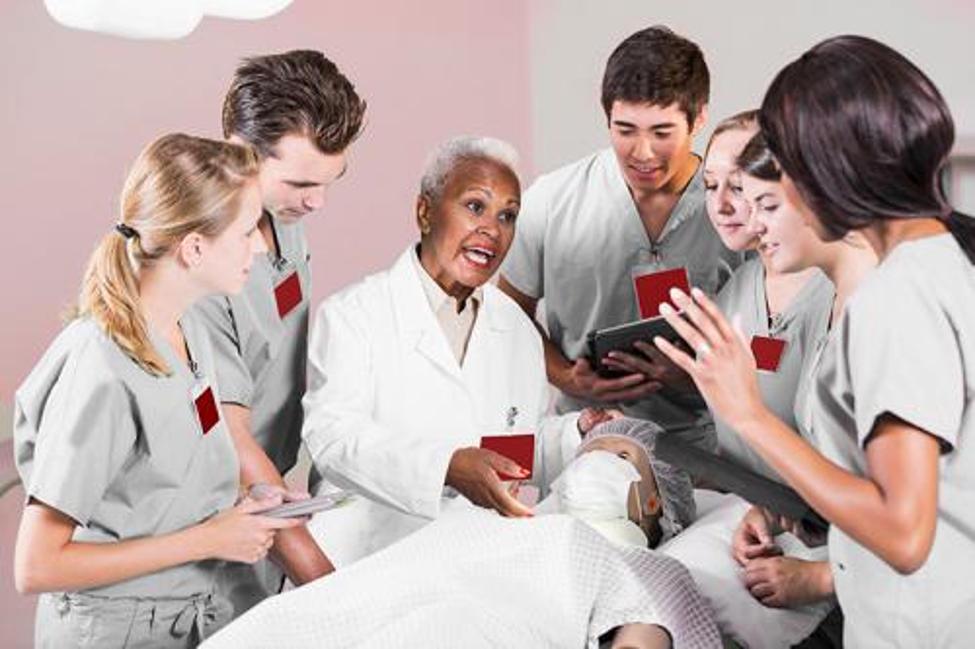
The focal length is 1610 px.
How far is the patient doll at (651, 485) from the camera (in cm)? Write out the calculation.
Opposite edges: (558, 476), (695, 519)
Actual size ≈ 25.6 cm
Apparent size = √((695 - 558)² + (519 - 476)²) = 144 px
Distance from the camera = focal length × actual size / apparent size = 1610 × 25.6 / 144 = 286.2 cm
